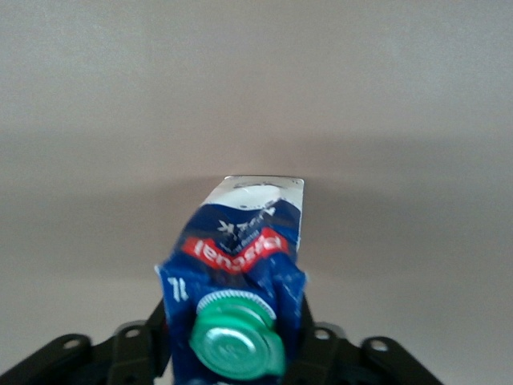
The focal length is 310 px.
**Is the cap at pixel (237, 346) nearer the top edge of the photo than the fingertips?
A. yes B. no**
B

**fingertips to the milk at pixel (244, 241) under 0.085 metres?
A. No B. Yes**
B

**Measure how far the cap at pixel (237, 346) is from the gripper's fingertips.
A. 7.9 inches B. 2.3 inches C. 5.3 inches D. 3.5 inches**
B

